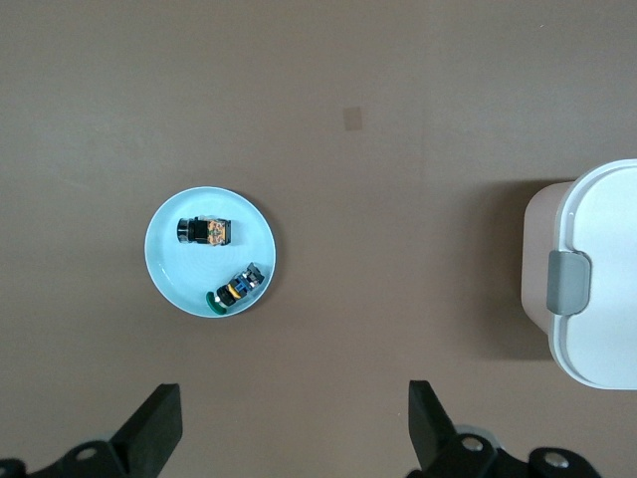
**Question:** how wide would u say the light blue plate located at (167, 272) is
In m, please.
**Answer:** 0.189

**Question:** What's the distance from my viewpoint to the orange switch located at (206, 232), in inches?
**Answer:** 20.5

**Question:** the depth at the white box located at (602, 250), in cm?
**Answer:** 37.3

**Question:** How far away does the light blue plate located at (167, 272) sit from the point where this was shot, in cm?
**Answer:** 55.9

